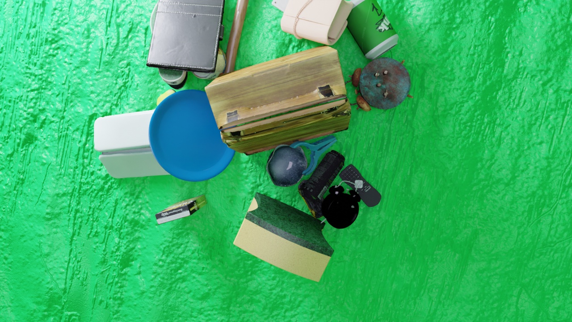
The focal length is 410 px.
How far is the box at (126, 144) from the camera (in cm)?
103.1
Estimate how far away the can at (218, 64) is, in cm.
101.4
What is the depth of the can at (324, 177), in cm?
100.9
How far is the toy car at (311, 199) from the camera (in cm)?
104.2
